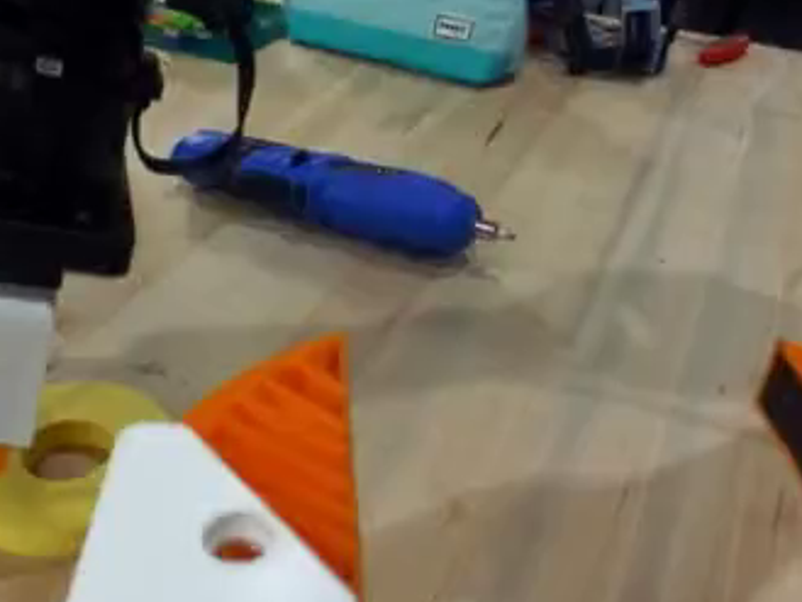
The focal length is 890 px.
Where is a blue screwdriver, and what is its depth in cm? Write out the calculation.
Location: (376, 203)
Endpoints: (216, 163), (514, 238)
Apparent size = √((514 - 216)² + (238 - 163)²) = 307 px
Real size ≈ 19.2 cm
Depth = focal length × real size / apparent size = 890 × 19.2 / 307 = 55.7 cm
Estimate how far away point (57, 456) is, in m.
0.387
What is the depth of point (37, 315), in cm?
28.0
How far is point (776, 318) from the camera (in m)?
0.498
